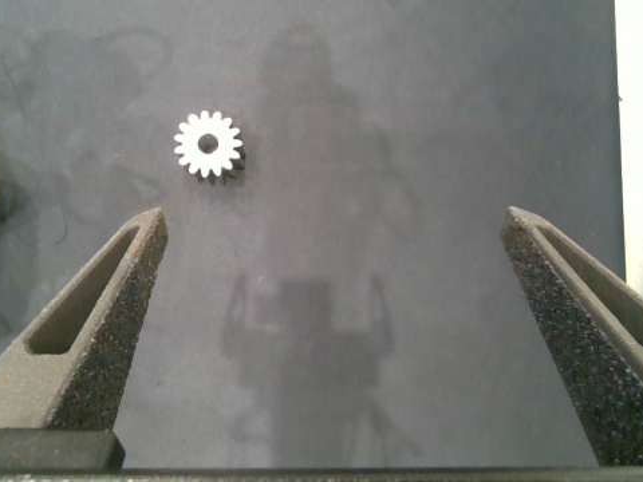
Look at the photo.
### i need the depth for point 579,173
Round it. Spell it out.
thirty-eight centimetres

### Straight-line distance, point 14,271 to point 579,173? Round it. Spell it out.
forty-seven centimetres

### How far away from the viewer does point 397,245 sit? Round it. Spell it out.
thirty-six centimetres

### For my depth test, please say which of point 135,159 and point 511,240 is the farther object.
point 135,159

### What's the depth to point 630,330? Round it. Spell it out.
nine centimetres

### Along the viewing direction, how far away is point 324,226? Round it. Spell it out.
thirty-five centimetres

